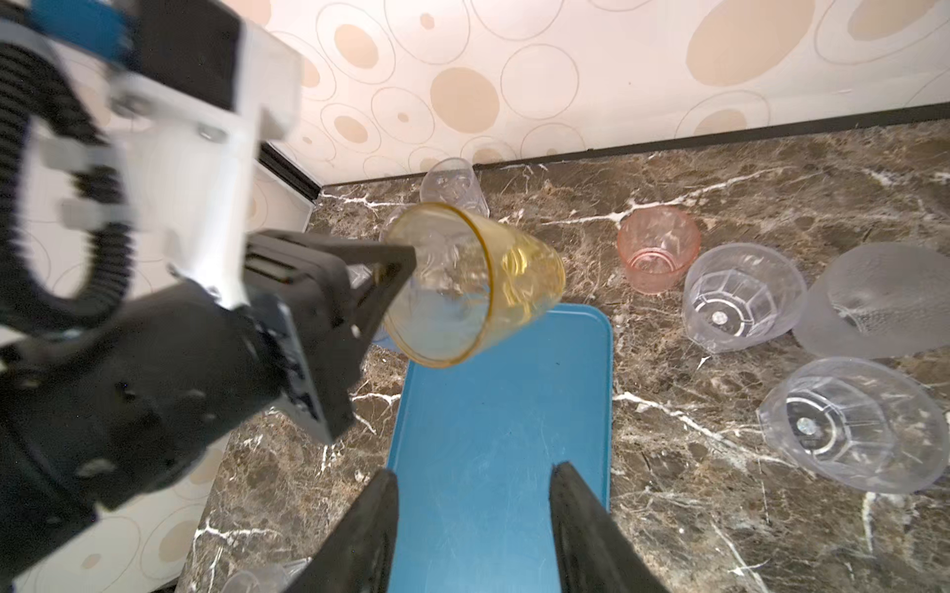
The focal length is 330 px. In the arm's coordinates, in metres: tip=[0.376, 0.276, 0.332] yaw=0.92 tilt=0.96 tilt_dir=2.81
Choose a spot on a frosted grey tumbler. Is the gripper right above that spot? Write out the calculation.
Frosted grey tumbler: pixel (849, 416)
Going straight down, the gripper lands at: (591, 461)
Offset right in the image ≈ 0.225 m
Offset up in the image ≈ 0.033 m
Image right, in the arm's axes = (cos(yaw), sin(yaw)) = (cos(0.92), sin(0.92)) = (0.606, 0.796)
Image up, in the arm's axes = (-sin(yaw), cos(yaw)) = (-0.796, 0.606)
Move = offset right · image right + offset up · image up = 0.225 · (0.606, 0.796) + 0.033 · (-0.796, 0.606) = (0.110, 0.199) m
Goal = tip + move = (0.376, 0.276) + (0.110, 0.199) = (0.486, 0.475) m
Length of the move = √(0.110² + 0.199²) = 0.227 m
Lined up (within 0.02 m)? 0.227 ≥ 0.02, so no
